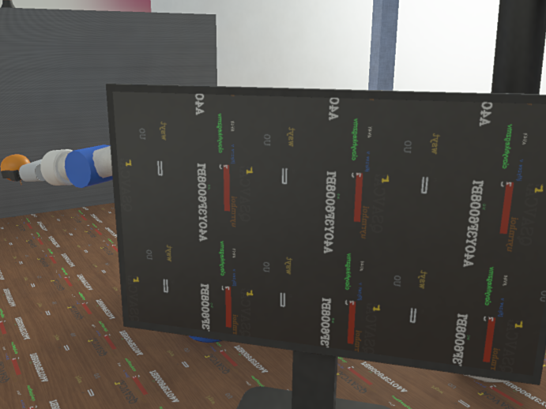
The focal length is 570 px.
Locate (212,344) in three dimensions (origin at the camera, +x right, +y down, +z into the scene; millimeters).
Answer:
(-105, 242, 980)

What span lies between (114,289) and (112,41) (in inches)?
34.10

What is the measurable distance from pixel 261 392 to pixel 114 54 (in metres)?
1.251

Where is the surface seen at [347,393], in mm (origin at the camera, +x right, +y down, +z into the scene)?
(110, 282, 847)

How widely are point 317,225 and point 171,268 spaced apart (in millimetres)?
200

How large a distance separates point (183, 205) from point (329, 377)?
0.938 feet

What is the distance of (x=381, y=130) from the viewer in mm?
619

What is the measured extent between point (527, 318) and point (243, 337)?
1.102 ft

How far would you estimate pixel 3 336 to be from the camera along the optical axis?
0.997 m

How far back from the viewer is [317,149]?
641mm

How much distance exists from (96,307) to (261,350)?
1.195 feet

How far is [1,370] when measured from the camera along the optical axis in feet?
2.929

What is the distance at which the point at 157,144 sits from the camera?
687 mm

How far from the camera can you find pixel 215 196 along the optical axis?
0.687 metres

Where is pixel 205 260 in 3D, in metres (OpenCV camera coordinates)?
(-0.084, 0.071, 0.713)

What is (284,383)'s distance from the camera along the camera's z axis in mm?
870

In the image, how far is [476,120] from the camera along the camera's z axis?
592 mm

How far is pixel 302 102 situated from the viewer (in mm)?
631

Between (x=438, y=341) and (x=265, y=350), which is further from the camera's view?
(x=265, y=350)
